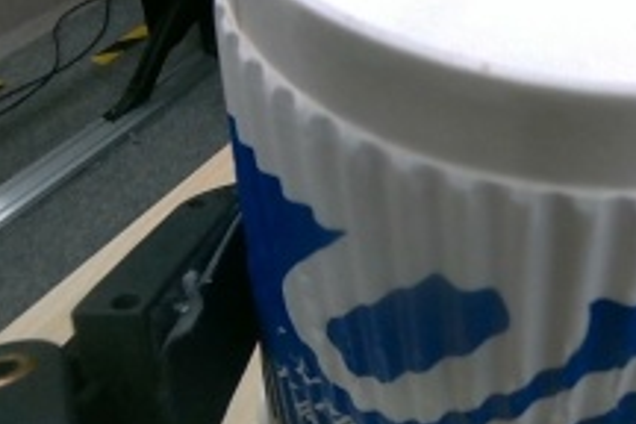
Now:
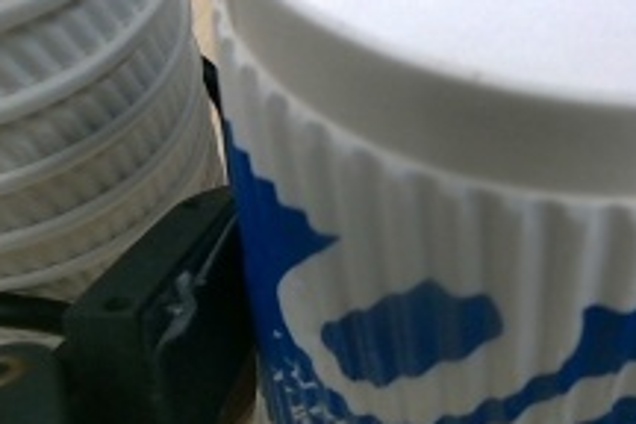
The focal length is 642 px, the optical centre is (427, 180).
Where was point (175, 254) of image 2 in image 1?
on the gripper
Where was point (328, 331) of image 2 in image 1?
on the gripper
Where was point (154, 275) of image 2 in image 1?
on the gripper
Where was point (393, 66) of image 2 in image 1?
moved
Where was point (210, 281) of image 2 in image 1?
on the gripper
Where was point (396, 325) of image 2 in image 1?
on the gripper
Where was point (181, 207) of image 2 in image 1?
on the gripper
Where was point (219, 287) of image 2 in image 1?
on the gripper
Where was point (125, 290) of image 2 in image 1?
on the gripper
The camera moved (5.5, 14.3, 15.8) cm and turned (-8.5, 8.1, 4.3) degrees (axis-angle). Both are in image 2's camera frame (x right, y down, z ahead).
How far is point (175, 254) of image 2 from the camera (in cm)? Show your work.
Match in image 1: it moves with the camera, so can't triangulate
Estimated depth ≈ 7.6 cm
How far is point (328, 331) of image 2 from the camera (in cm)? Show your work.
Match in image 1: it moves with the camera, so can't triangulate
Estimated depth ≈ 6.5 cm
